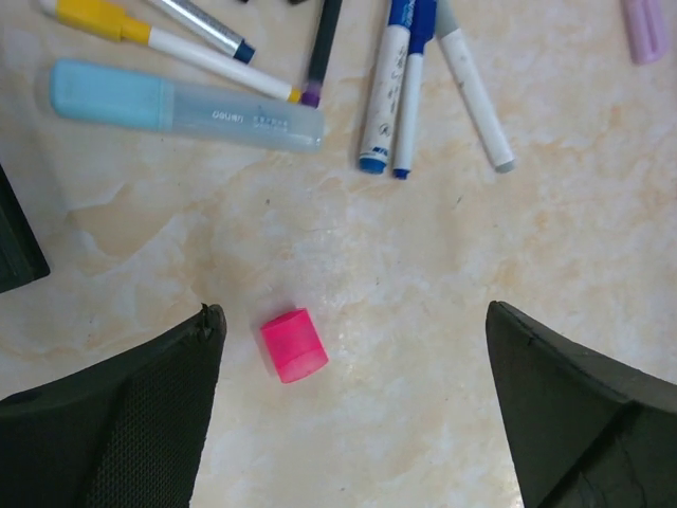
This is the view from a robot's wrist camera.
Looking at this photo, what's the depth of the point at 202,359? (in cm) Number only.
12.7
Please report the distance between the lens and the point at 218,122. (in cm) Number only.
21.2
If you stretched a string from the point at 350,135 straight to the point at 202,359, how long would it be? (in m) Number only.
0.165
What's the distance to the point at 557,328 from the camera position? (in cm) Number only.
32.3
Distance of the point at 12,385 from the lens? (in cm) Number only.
19.7
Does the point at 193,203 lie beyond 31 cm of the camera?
no
